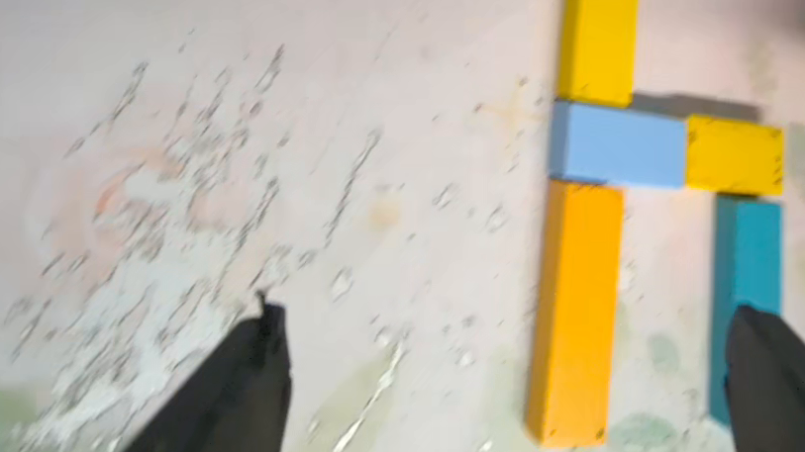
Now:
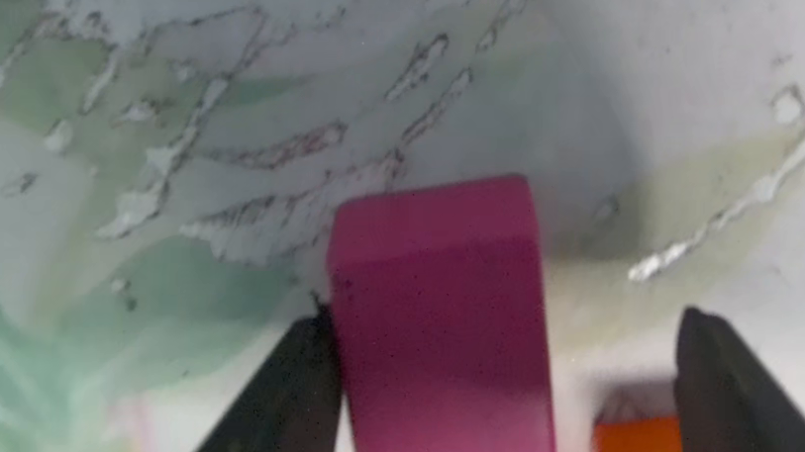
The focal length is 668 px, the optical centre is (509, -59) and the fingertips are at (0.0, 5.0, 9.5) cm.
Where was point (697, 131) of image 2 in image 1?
[346, 367]
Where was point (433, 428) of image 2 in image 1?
out of view
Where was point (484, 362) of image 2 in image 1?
out of view
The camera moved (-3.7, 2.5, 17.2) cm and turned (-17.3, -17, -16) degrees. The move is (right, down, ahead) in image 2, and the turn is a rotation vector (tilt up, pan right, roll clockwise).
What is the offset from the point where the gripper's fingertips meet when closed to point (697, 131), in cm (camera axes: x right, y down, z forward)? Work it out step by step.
Match in image 1: (346, 367)
Lens distortion: small
Without the rotation = (346, 367) rotated by (17.3, 17, 16) degrees = (486, 88)
Disparity in x = 486 - 697 = -211 px
Pixels from centre = 486 - 509 = -23 px
Depth = (focal length * move right - pixels from centre * move ahead) / disparity = (668 * (-3.7) - (-23) * 17.2) / (-211) = (-2471.6 - (-395.6)) / (-211) = -2076 / (-211) = 9.8 cm
Right of the camera: about 2.8 cm
Down from the camera: about 2.6 cm
Offset = (right, down, depth) - fingertips = (2.8, 2.6, 9.8) - (0.0, 5.0, 9.5) = (2.8, -2.4, 0.3) cm
Between the fingers? no
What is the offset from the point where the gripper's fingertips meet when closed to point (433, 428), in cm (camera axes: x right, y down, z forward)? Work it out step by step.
Match in image 1: out of view, so can't triangulate
Depth: about 9.2 cm
Right of the camera: about -1.0 cm
Down from the camera: about 6.2 cm
Offset = (right, down, depth) - fingertips = (-1.0, 6.2, 9.2) - (0.0, 5.0, 9.5) = (-1.0, 1.2, -0.3) cm
Between the fingers? yes
